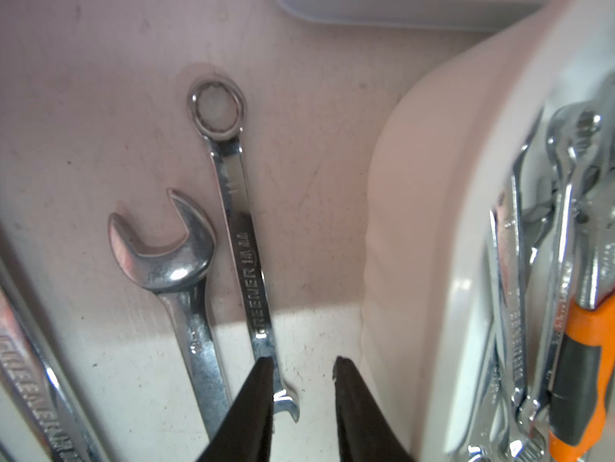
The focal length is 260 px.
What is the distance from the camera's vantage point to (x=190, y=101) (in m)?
0.084

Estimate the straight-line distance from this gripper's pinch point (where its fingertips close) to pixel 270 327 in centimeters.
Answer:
2.6

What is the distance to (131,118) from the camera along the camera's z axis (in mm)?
82

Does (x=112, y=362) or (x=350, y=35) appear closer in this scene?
(x=350, y=35)

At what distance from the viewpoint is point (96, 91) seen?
0.079 meters

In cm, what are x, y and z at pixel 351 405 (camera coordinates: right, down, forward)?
(1.2, 4.4, 7.1)

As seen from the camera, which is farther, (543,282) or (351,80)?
(543,282)

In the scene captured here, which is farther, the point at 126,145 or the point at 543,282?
the point at 543,282

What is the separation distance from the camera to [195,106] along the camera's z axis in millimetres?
84

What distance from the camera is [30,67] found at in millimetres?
74

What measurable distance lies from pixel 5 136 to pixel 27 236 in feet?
0.102

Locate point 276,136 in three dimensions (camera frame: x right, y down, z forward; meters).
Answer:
(-0.011, -0.032, 0.092)

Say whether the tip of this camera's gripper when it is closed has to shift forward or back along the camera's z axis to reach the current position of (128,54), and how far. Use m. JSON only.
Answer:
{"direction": "back", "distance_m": 0.019}

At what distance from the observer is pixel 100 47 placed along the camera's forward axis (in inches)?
2.97

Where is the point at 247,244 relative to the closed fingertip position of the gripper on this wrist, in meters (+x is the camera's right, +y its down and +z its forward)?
(-0.022, -0.044, 0.005)

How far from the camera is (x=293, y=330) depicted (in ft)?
0.394

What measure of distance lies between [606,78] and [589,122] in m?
0.020

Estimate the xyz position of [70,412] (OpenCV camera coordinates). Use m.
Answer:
(-0.101, 0.072, 0.108)

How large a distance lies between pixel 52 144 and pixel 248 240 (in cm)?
6.9

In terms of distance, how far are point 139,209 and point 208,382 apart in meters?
0.079

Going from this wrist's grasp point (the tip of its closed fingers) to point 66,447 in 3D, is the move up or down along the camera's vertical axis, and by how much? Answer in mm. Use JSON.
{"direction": "down", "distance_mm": 40}

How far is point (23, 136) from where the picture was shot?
0.258ft

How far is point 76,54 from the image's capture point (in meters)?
0.075

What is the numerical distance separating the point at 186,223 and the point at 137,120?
3.5 centimetres
